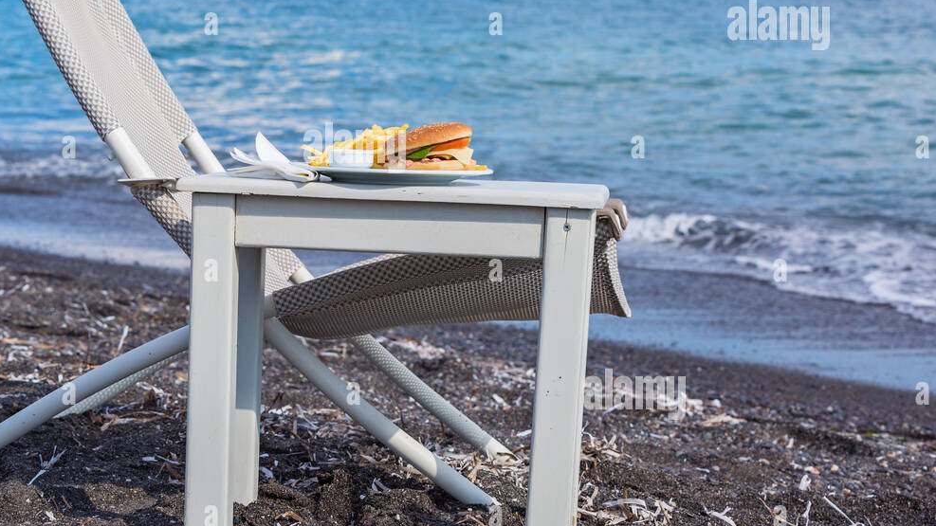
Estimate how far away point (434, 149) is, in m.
2.178
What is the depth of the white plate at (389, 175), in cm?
210.4
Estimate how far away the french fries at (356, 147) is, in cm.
219.9
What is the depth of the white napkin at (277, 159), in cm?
227.1
